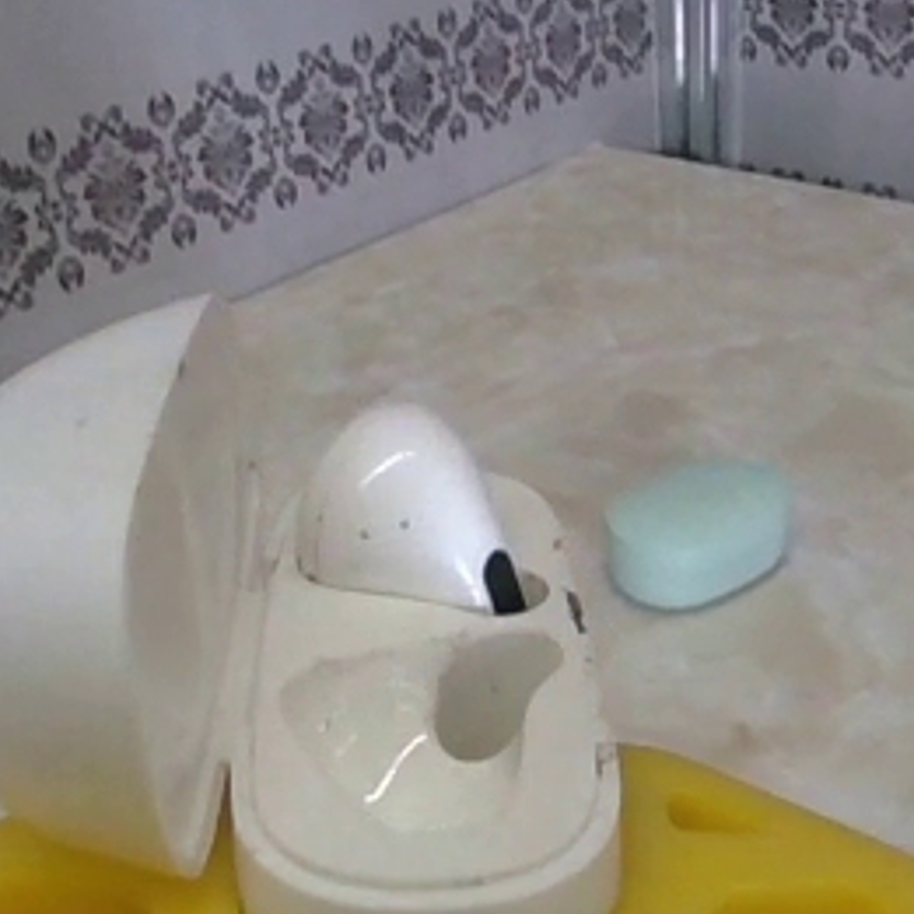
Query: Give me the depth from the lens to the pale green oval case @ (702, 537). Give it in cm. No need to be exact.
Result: 40 centimeters
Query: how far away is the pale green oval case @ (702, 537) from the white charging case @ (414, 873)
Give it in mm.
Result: 346 millimeters
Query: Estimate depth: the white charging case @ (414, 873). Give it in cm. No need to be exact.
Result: 7 centimeters
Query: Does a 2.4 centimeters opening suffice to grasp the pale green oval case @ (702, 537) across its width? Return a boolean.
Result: false
